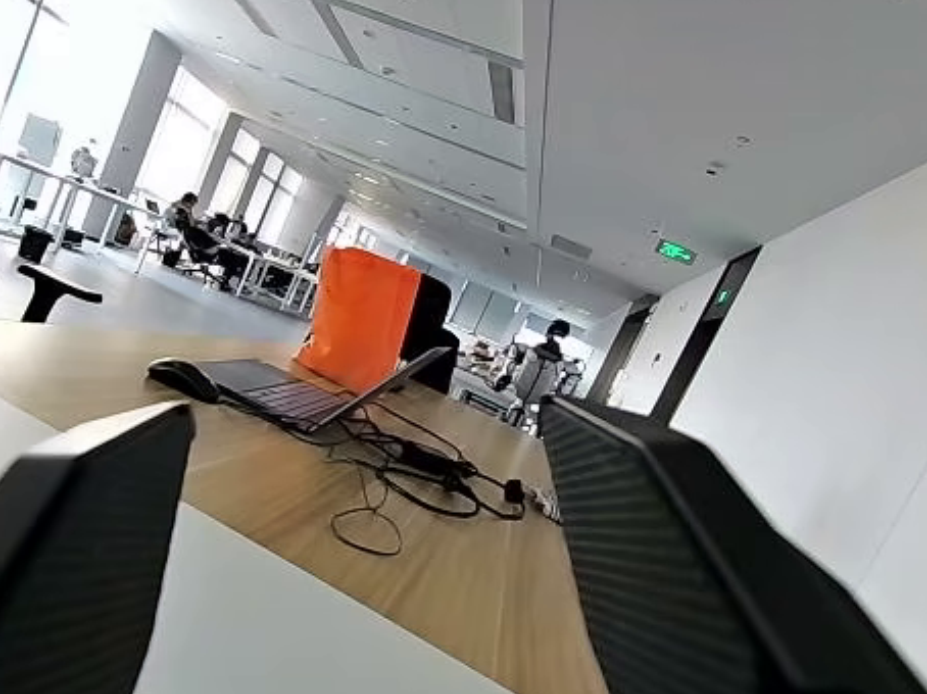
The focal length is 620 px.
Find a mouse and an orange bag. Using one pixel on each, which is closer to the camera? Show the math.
Mouse: at (184, 378), depth ≈ 76.5 cm
Orange bag: at (366, 288), depth ≈ 120.2 cm
Depths: 76.5 < 120.2
Closer to the camera: mouse
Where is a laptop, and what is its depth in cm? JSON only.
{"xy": [248, 380], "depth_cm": 88.8}
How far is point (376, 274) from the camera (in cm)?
120.0
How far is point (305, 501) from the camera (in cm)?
60.1
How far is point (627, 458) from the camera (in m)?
0.075
